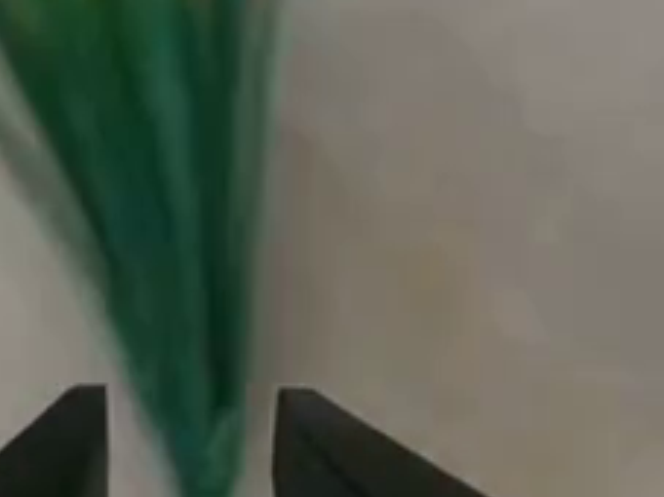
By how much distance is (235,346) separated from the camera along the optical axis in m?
0.15

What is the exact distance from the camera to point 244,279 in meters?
0.15

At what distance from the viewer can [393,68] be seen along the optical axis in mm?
150

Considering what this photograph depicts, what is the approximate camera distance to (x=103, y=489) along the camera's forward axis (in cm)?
8.2

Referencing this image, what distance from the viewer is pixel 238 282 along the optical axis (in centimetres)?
15.2

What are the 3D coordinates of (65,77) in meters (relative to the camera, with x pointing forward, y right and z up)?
(0.139, -0.040, 0.026)

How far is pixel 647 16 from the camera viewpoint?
0.488ft

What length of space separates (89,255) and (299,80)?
4.4cm

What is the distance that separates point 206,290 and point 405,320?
3.2 centimetres

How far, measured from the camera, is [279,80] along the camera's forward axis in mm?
151

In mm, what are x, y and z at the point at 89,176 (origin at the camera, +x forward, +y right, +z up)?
(142, -37, 11)

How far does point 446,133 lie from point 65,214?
6.2cm

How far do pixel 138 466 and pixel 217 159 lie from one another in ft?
0.18

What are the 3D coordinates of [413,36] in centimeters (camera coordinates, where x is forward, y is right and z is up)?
(15.0, 1.1, 3.2)

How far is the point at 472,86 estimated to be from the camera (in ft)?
0.49

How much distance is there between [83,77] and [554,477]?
95 mm

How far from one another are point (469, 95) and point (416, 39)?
0.01 meters

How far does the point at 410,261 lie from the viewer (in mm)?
154
